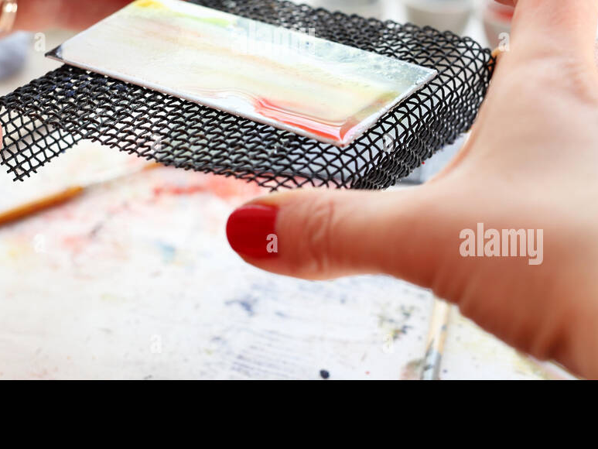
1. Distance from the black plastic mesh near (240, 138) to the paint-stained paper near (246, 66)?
About 1 in
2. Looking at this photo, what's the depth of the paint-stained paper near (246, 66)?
About 16 in
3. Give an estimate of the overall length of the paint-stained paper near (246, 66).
About 4 in
